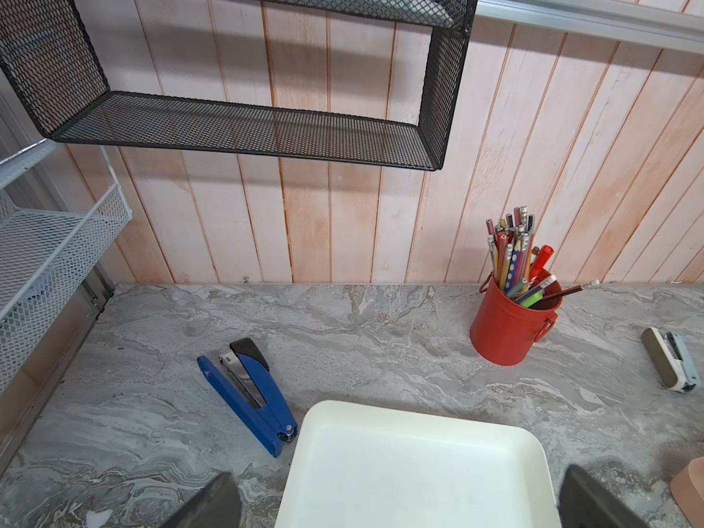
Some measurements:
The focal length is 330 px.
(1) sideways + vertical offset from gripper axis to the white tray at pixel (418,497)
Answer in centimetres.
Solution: right by 2.1 cm, down by 24.5 cm
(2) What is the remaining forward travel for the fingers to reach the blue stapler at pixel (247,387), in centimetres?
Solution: 23.4 cm
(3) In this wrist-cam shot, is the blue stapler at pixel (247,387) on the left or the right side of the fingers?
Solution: left
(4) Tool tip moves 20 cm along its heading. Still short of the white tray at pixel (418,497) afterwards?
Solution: no
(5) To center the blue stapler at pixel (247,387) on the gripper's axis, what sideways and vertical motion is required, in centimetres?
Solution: left by 17.8 cm, down by 17.4 cm
